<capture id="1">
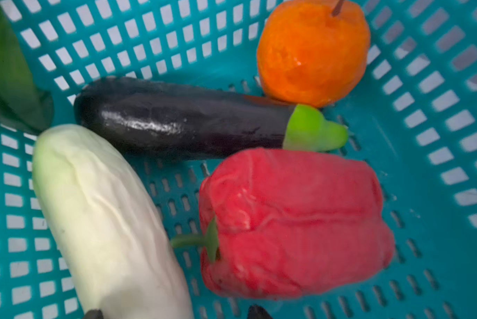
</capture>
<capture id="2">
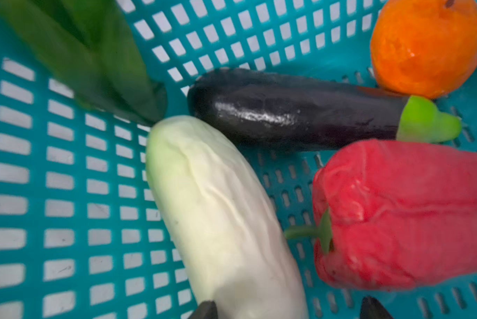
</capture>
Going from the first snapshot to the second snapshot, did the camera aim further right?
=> no
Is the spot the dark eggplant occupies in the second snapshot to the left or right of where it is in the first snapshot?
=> right
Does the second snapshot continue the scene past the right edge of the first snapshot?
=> no
